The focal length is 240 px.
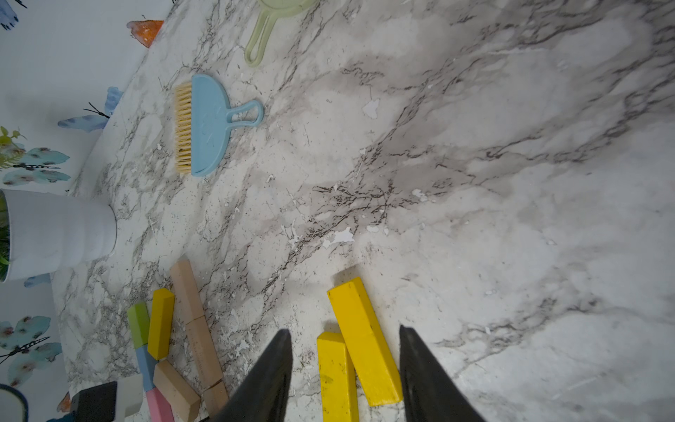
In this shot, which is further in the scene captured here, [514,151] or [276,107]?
[276,107]

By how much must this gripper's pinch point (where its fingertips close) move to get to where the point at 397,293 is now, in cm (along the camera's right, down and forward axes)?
(4.8, 1.4, 10.0)

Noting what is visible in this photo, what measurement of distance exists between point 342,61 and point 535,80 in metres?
0.148

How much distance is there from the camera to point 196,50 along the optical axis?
1.042ft

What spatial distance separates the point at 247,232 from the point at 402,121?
0.659 ft

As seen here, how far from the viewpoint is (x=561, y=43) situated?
5.79 inches

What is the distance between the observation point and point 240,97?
10.97 inches

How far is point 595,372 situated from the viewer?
141 millimetres

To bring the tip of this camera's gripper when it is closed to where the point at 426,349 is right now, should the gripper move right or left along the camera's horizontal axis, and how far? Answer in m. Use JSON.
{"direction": "right", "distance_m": 0.030}

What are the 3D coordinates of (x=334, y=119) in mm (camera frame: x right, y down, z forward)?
(-5, -78, 221)

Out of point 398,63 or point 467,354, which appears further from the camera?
point 398,63

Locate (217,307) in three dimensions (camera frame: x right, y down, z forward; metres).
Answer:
(-0.156, 0.117, 0.302)

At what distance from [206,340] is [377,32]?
37.3 cm

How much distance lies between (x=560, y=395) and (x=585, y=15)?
219 millimetres

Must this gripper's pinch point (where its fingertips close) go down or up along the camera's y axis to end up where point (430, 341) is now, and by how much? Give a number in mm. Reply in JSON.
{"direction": "down", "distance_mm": 45}

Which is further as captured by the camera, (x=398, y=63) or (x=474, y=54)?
(x=398, y=63)

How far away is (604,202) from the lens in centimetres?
13.9

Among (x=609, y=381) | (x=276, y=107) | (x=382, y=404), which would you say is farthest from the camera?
(x=276, y=107)

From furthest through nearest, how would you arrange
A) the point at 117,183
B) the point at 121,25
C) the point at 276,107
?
the point at 117,183 → the point at 121,25 → the point at 276,107

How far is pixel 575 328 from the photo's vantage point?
0.145m

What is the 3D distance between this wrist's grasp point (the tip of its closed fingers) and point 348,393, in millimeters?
141

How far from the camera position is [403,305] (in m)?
0.193

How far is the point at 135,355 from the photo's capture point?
400mm

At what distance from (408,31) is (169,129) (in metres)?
0.344

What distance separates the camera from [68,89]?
406mm

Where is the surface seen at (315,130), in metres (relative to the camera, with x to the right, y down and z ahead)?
(-0.023, -0.072, 0.231)

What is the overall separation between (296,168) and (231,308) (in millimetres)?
182
